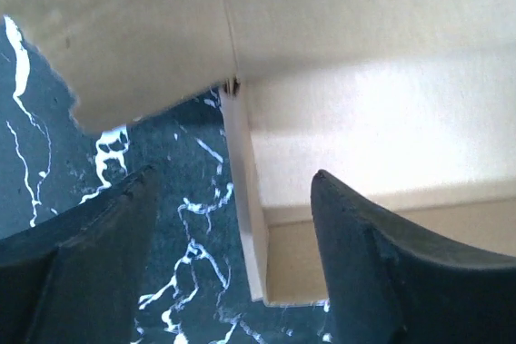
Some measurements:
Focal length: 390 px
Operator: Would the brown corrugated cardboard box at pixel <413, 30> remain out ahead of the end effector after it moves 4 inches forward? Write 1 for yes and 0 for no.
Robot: 0
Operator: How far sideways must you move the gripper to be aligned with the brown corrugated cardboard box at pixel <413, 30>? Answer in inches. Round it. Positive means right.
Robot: 3
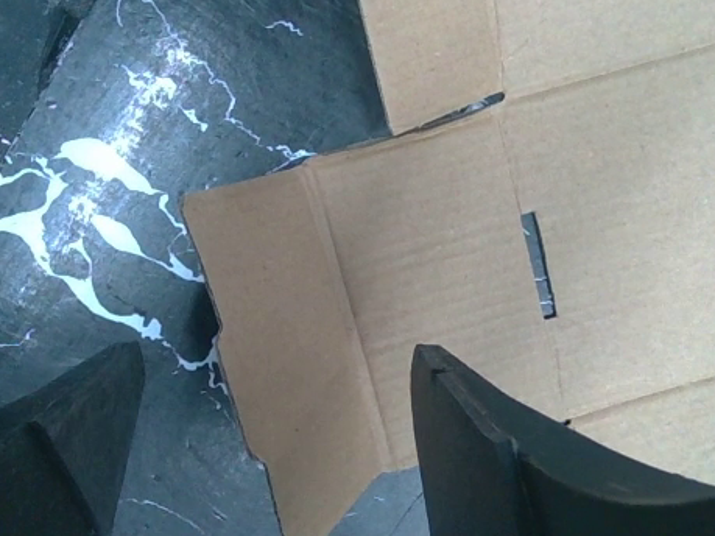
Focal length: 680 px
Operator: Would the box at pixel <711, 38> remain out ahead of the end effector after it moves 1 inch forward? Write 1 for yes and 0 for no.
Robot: 1
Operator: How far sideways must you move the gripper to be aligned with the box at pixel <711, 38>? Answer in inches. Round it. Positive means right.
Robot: 5
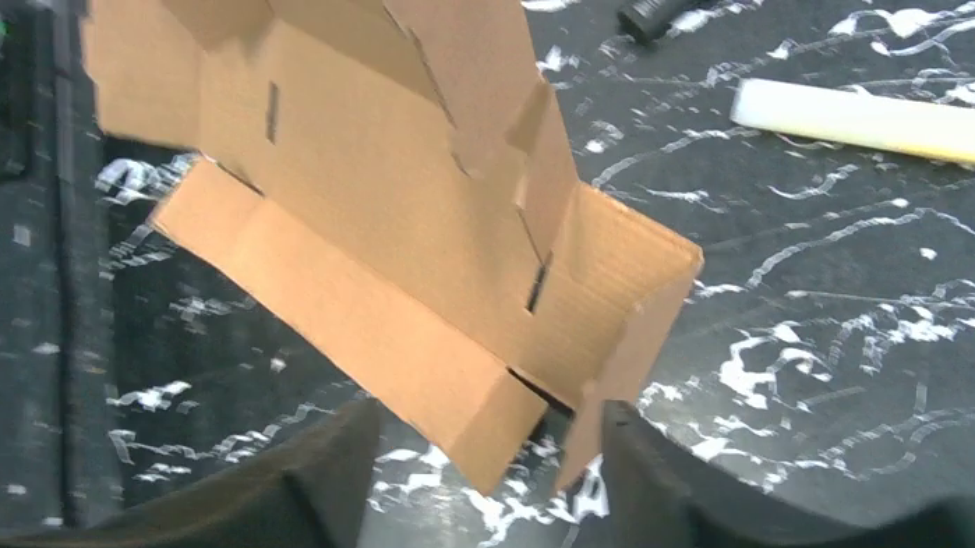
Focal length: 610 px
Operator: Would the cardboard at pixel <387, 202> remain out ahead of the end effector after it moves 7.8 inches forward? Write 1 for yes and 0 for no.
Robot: 0
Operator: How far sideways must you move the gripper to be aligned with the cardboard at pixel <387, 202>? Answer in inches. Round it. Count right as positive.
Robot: -2
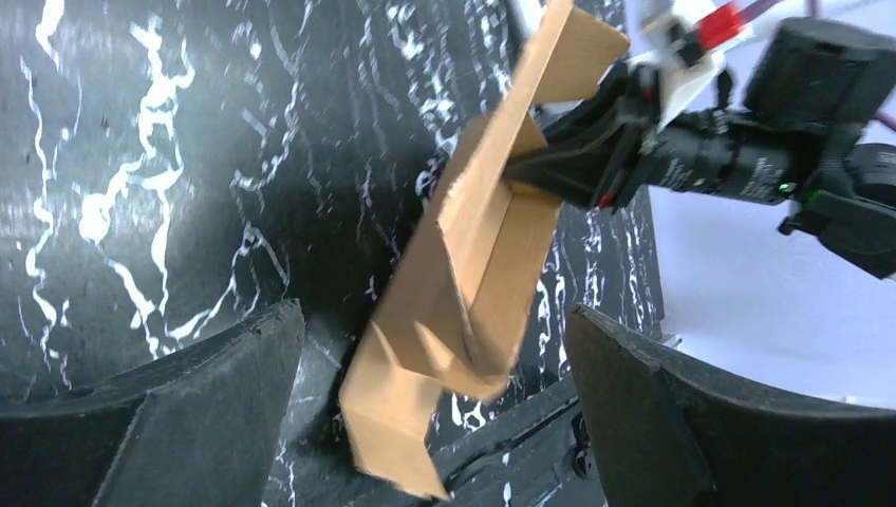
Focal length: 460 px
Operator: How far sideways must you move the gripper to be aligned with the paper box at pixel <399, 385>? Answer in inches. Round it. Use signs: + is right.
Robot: -1
